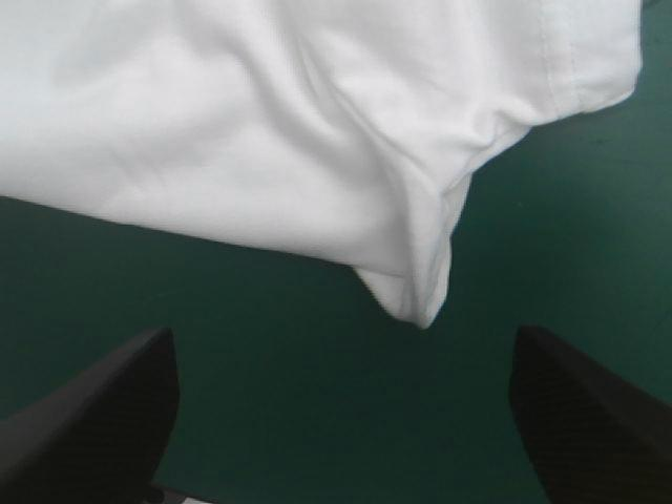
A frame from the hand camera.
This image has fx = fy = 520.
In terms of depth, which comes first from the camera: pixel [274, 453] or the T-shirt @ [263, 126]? Pretty sure it's the T-shirt @ [263, 126].
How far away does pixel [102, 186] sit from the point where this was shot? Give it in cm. About 18.1cm from the camera.
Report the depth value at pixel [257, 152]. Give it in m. The depth is 0.171m.
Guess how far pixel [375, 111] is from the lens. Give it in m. I'd say 0.146m.
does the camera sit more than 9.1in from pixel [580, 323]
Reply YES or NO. NO.
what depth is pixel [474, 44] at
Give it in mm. Roughly 144mm.
